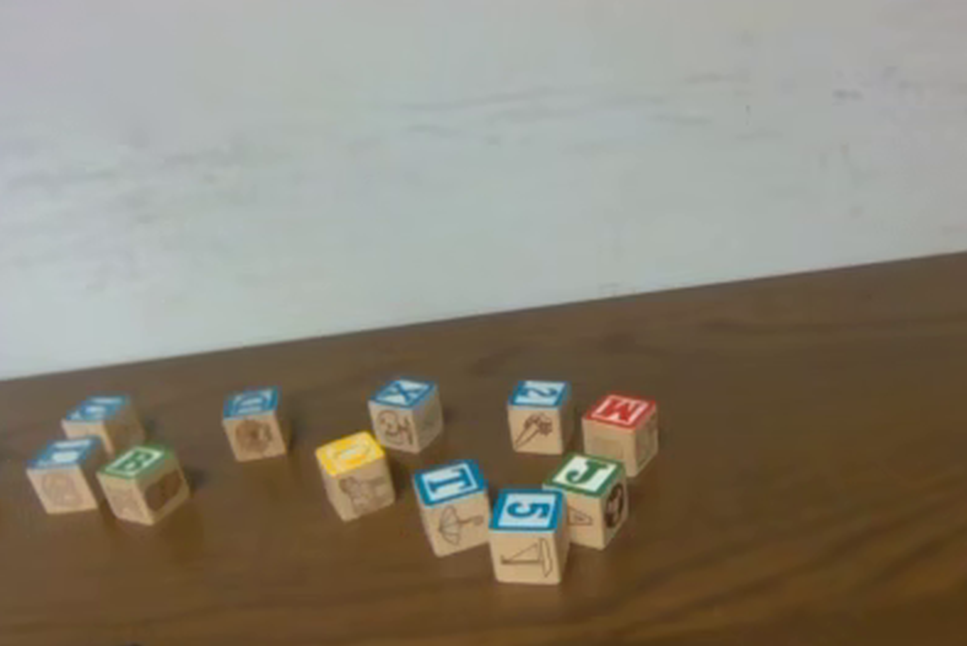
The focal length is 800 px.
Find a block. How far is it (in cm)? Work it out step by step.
Position in the image: (450, 487)
Endpoints: (445, 464), (466, 548)
Apparent size = √((466 − 445)² + (548 − 464)²) = 87 px
Actual size ≈ 4.1 cm
Depth = focal length × actual size ÷ apparent size = 800 × 4.1 ÷ 87 = 37.7 cm
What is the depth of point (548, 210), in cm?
58.5
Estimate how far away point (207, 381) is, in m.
0.568
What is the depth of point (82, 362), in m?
0.607
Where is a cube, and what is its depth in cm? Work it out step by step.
Position in the image: (592, 477)
Endpoints: (574, 454), (612, 534)
Apparent size = √((612 − 574)² + (534 − 454)²) = 89 px
Actual size ≈ 4.1 cm
Depth = focal length × actual size ÷ apparent size = 800 × 4.1 ÷ 89 = 36.9 cm
